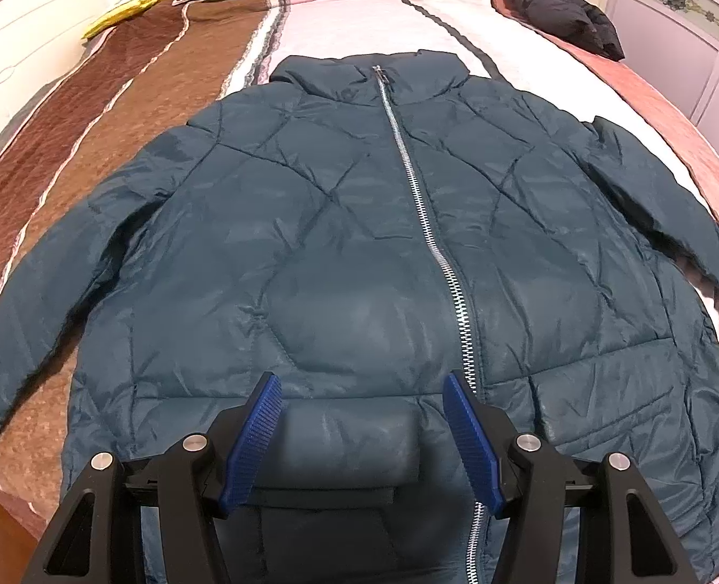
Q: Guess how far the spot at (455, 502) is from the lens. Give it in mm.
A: 141mm
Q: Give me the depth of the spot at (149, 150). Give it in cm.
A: 27.3cm
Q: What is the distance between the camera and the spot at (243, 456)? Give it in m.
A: 0.075m
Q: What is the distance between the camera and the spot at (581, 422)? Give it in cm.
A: 15.1cm
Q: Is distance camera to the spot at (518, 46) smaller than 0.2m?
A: No
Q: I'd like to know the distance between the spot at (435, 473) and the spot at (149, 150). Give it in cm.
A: 37.2cm
